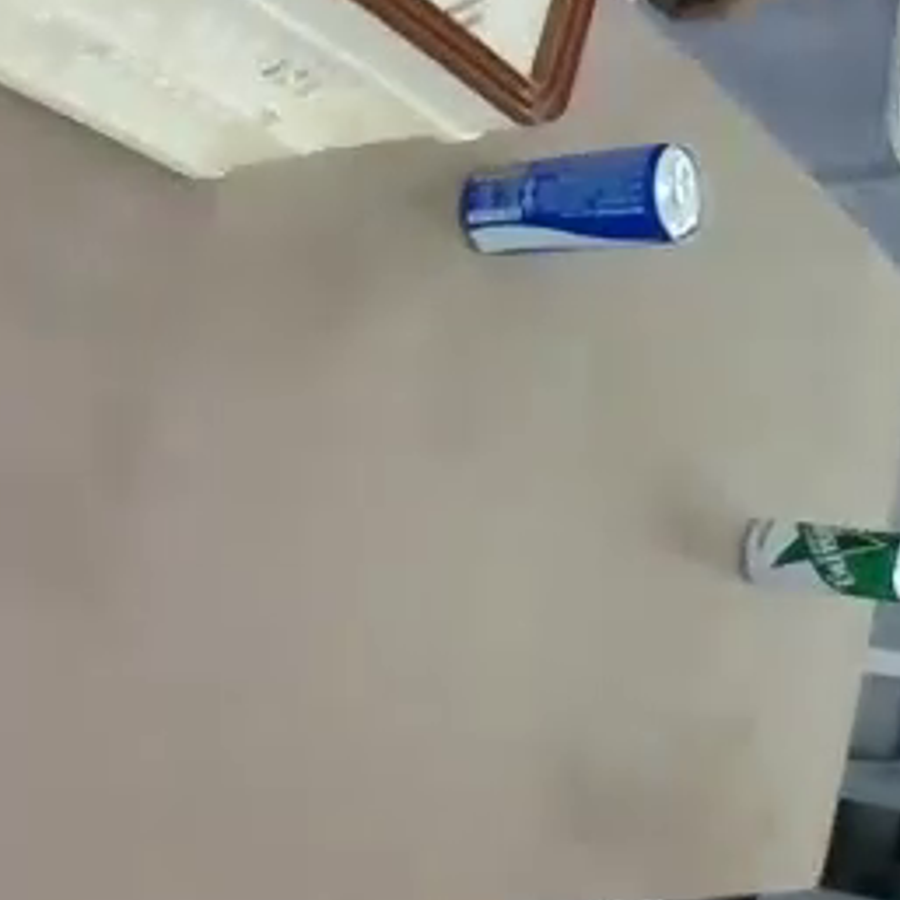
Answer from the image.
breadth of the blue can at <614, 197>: 4.8 centimeters.
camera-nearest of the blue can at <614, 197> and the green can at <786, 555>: The blue can.
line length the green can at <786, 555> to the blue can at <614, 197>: 40.4 centimeters.
